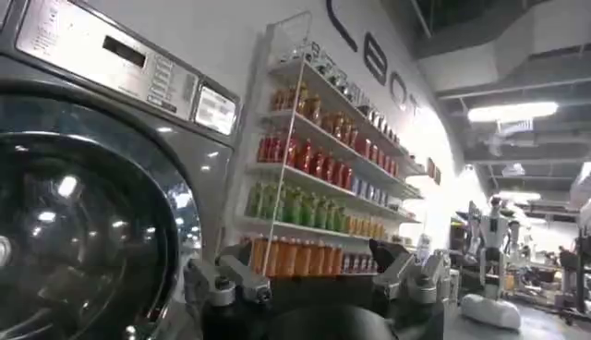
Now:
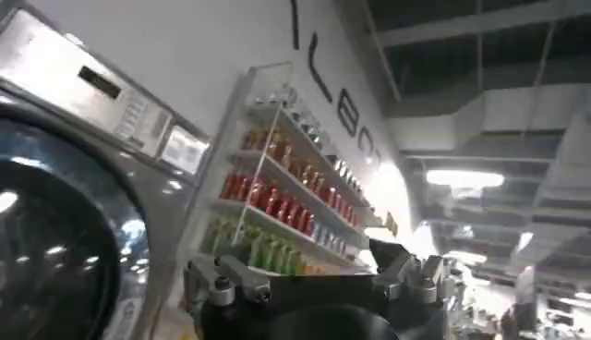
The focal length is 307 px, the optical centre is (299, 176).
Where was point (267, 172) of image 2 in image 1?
[299, 131]
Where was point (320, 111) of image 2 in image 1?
[346, 61]
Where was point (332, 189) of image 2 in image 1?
[368, 141]
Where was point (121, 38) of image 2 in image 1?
[137, 15]
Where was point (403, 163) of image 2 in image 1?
[439, 106]
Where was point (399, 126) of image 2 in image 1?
[432, 65]
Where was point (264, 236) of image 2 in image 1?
[305, 194]
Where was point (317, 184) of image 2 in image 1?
[351, 137]
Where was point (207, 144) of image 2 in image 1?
[237, 104]
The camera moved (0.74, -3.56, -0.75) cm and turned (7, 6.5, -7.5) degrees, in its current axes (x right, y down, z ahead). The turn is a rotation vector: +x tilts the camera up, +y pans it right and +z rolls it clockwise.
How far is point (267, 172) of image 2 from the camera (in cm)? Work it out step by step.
Same point in image 1: (299, 131)
Lens distortion: small
Corrected for the turn = (299, 131) rotated by (-7, -6.5, 7.5) degrees = (268, 167)
Shift in y = 167 - 172 = -5 px, too small to triangulate
Depth: about 203.1 cm
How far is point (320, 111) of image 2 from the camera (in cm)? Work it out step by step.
Same point in image 1: (346, 61)
Lens distortion: small
Corrected for the turn = (346, 61) rotated by (-7, -6.5, 7.5) degrees = (321, 108)
Shift in y = 108 - 111 = -3 px, too small to triangulate
Depth: about 318.7 cm
